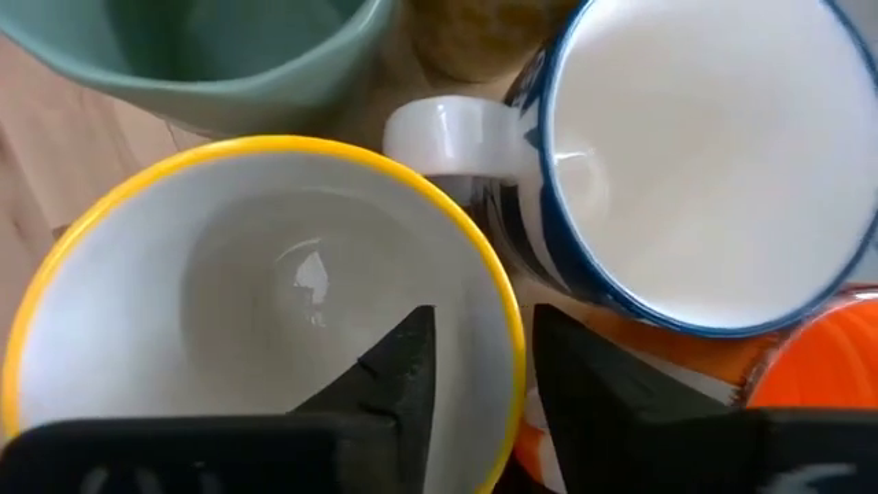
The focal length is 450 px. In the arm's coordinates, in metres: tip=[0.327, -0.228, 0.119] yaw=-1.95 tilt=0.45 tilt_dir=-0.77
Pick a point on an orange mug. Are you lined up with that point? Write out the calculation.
Orange mug: at (823, 372)
Going straight down, the gripper lands at: (490, 323)
Error right in the picture ≈ 0.070 m
Error up in the picture ≈ -0.010 m
Picture right, in the arm's axes = (cos(yaw), sin(yaw)) = (cos(-1.95), sin(-1.95)) = (-0.370, -0.929)
Picture up, in the arm's axes = (-sin(yaw), cos(yaw)) = (0.929, -0.370)
Move = error right · picture right + error up · picture up = 0.070 · (-0.370, -0.929) + (-0.010) · (0.929, -0.370) = (-0.035, -0.061) m
Target = tip + move = (0.327, -0.228) + (-0.035, -0.061) = (0.292, -0.289) m
Distance to move = √((-0.035)² + (-0.061)²) = 0.070 m
Lined up (within 0.02 m)? 0.070 ≥ 0.02, so no
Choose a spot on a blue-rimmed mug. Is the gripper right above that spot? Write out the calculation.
Blue-rimmed mug: at (715, 151)
Going straight down, the gripper lands at: (490, 323)
Error right in the picture ≈ 0.042 m
Error up in the picture ≈ 0.038 m
Picture right, in the arm's axes = (cos(yaw), sin(yaw)) = (cos(-1.95), sin(-1.95)) = (-0.370, -0.929)
Picture up, in the arm's axes = (-sin(yaw), cos(yaw)) = (0.929, -0.370)
Move = error right · picture right + error up · picture up = 0.042 · (-0.370, -0.929) + 0.038 · (0.929, -0.370) = (0.020, -0.053) m
Target = tip + move = (0.327, -0.228) + (0.020, -0.053) = (0.347, -0.281) m
Distance to move = √(0.020² + (-0.053)²) = 0.057 m
Lined up (within 0.02 m)? 0.057 ≥ 0.02, so no
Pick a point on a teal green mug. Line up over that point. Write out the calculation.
Teal green mug: at (220, 55)
Going straight down, the gripper lands at: (490, 323)
Error right in the picture ≈ -0.088 m
Error up in the picture ≈ 0.096 m
Picture right, in the arm's axes = (cos(yaw), sin(yaw)) = (cos(-1.95), sin(-1.95)) = (-0.370, -0.929)
Picture up, in the arm's axes = (-sin(yaw), cos(yaw)) = (0.929, -0.370)
Move = error right · picture right + error up · picture up = -0.088 · (-0.370, -0.929) + 0.096 · (0.929, -0.370) = (0.122, 0.046) m
Target = tip + move = (0.327, -0.228) + (0.122, 0.046) = (0.449, -0.182) m
Distance to move = √(0.122² + 0.046²) = 0.130 m
Lined up before moving (within 0.02 m)? 0.130 ≥ 0.02, so no
